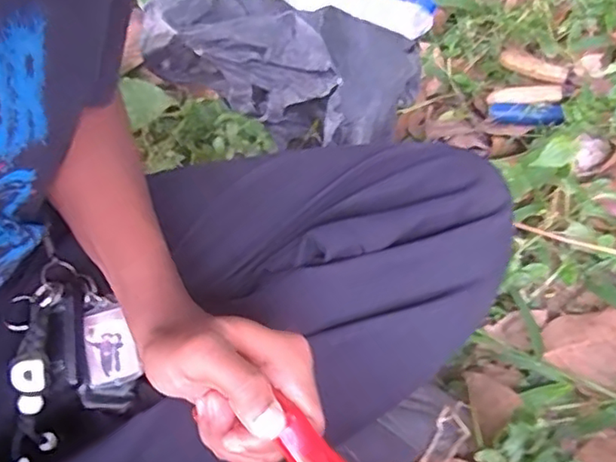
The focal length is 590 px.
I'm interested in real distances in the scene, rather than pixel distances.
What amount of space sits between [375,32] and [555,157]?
0.750 ft

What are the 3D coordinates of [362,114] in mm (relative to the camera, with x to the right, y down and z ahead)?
(53, -112, 563)

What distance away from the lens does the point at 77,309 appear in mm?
402

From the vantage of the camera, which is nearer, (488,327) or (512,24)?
(488,327)

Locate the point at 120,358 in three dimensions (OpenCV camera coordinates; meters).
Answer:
(-0.124, 0.085, 0.396)

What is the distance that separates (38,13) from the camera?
0.843 feet

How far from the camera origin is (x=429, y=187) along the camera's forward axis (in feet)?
1.303

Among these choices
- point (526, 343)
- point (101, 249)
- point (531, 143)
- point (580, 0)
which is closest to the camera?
point (101, 249)

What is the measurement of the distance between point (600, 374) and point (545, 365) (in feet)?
0.153

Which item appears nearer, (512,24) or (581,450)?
(581,450)

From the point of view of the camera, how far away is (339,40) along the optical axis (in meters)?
0.587

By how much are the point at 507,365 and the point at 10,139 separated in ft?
1.412

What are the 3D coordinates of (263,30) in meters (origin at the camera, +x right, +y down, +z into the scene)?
(-0.042, -0.193, 0.574)

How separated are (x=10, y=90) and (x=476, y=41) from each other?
0.626 meters

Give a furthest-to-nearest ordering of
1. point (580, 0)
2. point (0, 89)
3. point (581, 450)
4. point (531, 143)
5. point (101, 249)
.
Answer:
point (580, 0)
point (531, 143)
point (581, 450)
point (101, 249)
point (0, 89)

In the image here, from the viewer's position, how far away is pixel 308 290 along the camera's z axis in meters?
0.381

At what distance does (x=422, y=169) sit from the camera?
41.1 cm

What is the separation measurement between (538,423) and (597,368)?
0.119 m

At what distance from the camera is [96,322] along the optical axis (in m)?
0.403

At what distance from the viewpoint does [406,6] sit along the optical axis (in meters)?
0.806

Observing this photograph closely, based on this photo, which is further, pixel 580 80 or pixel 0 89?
pixel 580 80

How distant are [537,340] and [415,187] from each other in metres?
0.224

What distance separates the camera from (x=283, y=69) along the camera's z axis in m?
0.584
